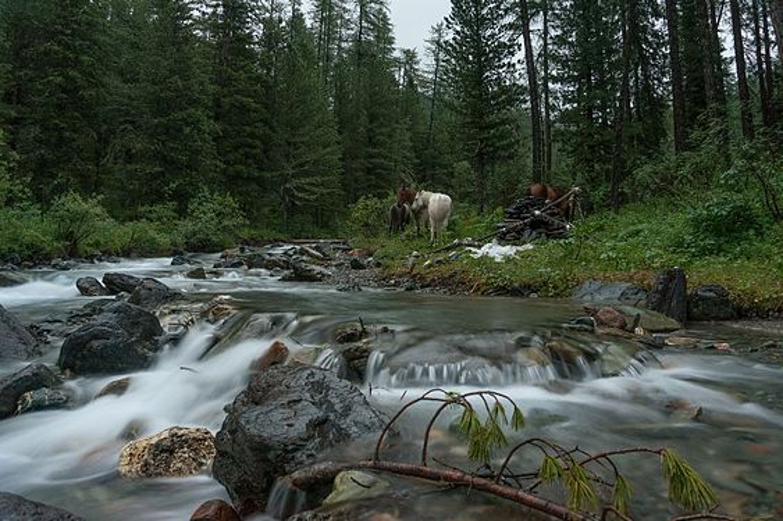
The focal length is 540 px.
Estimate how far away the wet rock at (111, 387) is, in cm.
581.6
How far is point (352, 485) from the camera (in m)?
2.861
